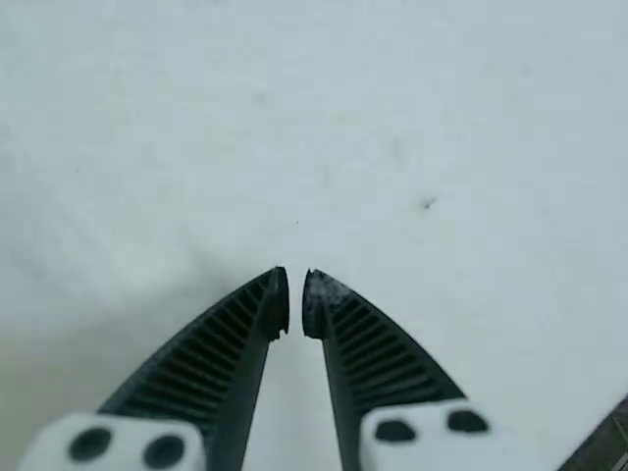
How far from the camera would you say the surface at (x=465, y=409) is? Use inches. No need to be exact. About 3 inches from the camera.
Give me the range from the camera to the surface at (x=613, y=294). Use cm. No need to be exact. About 21 centimeters from the camera.
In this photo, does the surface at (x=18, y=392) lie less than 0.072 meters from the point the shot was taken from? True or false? False.
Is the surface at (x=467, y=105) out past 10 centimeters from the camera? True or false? True.
